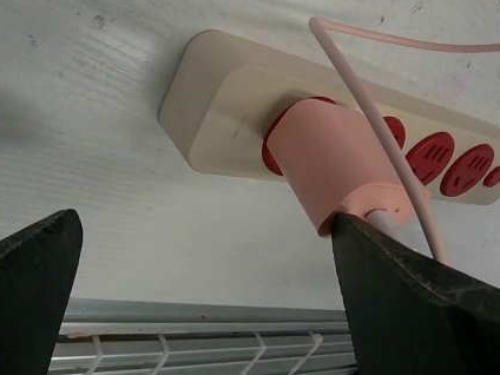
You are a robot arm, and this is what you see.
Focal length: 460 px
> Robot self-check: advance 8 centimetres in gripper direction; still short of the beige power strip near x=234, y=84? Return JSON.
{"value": false}
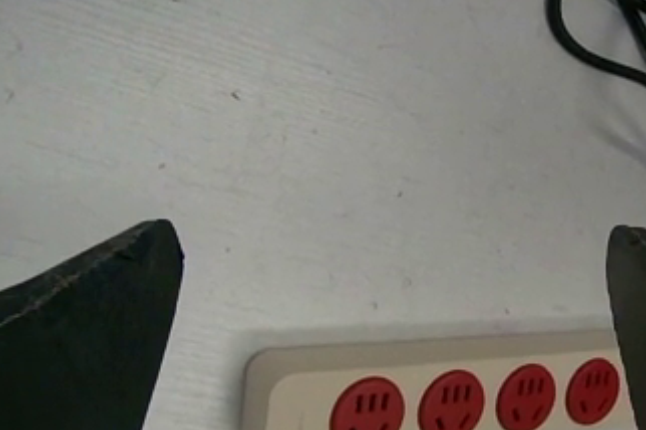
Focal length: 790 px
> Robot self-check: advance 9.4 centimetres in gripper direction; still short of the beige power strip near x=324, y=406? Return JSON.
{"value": false}
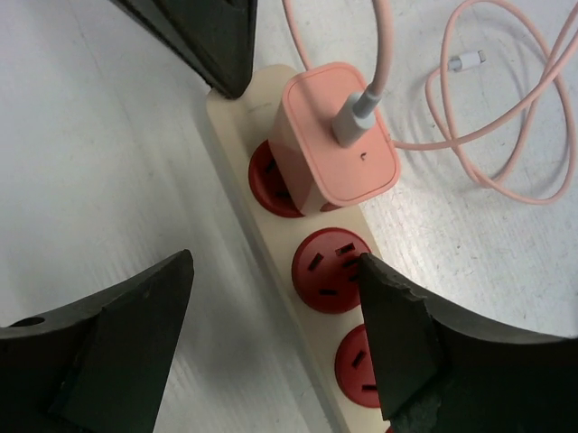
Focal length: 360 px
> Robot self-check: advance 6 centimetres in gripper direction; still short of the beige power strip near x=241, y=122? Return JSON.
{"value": false}
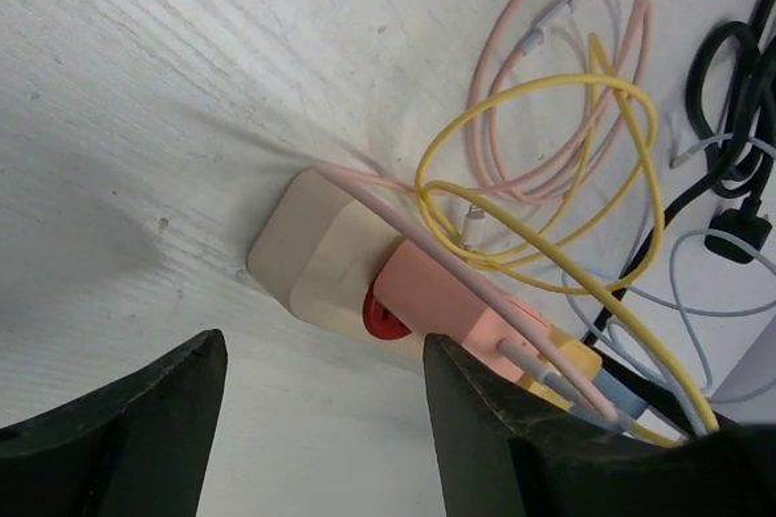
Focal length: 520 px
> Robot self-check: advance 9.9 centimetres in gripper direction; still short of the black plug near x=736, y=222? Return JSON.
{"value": true}
